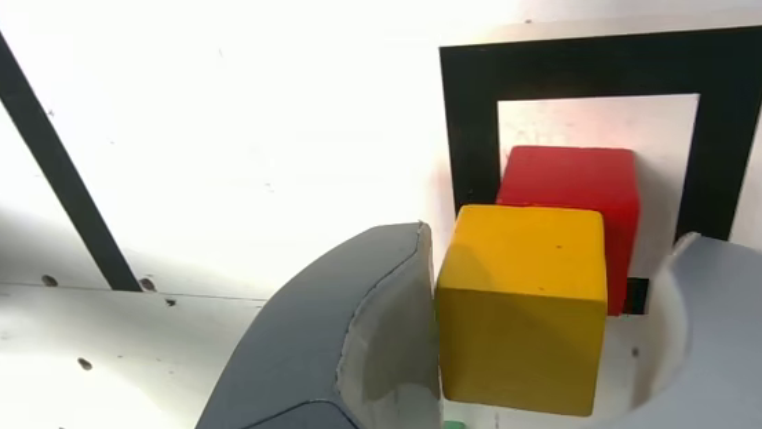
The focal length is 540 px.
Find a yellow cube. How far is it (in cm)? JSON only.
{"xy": [521, 283], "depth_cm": 11.6}
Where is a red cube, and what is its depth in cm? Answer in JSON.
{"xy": [555, 177], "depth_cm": 16.4}
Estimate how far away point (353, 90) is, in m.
0.186
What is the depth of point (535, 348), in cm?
11.7
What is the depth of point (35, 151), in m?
0.236
